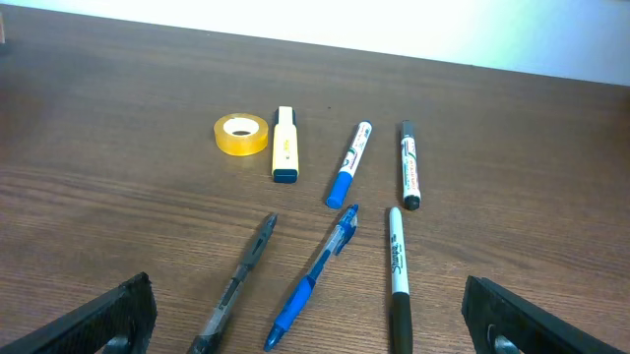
Query: What two moves in the plane perpendicular to the gripper's axis would put the TCP in line with the dark pen located at x=211, y=338? Use a full sentence.
Result: You point straight at the dark pen located at x=211, y=338 after moving 0.064 metres to the left and 0.106 metres down.
Query: Is the closest approach of the TCP's axis to the yellow highlighter located at x=285, y=171 within 0.02 metres? Reply YES or NO.
Result: NO
Query: Report the distance the dark pen located at x=211, y=338 lies ahead of the fingertips along the gripper's heading. Use a full sentence.
Result: The along-axis distance from the fingertips to the dark pen located at x=211, y=338 works out to 0.067 metres.
Query: Is the blue pen located at x=342, y=234 positioned to the left or right of the gripper in this frame? Use a full sentence.
Result: Relative to my fingers, the blue pen located at x=342, y=234 is on my right.
